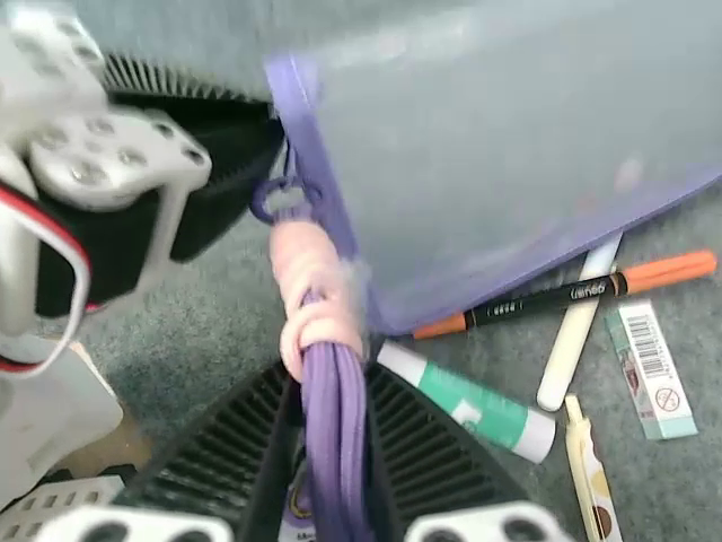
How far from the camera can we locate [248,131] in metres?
0.178

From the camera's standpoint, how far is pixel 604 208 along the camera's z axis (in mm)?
268

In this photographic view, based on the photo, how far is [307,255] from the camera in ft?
0.409

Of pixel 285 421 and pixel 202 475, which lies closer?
pixel 202 475

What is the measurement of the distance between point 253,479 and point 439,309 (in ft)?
0.550

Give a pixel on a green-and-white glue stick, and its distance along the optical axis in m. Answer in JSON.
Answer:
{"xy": [468, 403], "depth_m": 0.222}

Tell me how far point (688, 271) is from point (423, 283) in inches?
5.16

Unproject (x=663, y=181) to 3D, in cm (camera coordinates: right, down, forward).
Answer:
(15.8, -4.9, 27.7)

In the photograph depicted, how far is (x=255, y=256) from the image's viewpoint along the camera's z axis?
266 millimetres

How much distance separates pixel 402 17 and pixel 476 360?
226 mm

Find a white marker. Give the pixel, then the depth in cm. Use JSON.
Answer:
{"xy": [574, 334], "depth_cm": 24.3}

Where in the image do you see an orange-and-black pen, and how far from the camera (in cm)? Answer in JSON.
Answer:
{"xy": [577, 294], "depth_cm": 25.2}

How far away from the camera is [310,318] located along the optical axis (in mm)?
114

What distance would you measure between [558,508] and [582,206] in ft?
0.479

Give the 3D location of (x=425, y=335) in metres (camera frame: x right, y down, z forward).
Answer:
(0.026, 0.031, 0.249)

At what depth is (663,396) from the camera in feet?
0.737

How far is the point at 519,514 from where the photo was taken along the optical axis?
0.246 ft

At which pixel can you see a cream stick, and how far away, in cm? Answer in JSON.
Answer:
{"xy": [586, 463], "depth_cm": 22.1}

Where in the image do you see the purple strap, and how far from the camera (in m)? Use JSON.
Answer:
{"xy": [332, 452], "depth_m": 0.099}

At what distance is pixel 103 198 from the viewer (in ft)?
0.341

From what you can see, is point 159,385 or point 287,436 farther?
point 159,385

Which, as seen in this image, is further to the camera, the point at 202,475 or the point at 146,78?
the point at 146,78

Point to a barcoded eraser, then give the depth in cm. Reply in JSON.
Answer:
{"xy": [649, 368], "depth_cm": 22.9}
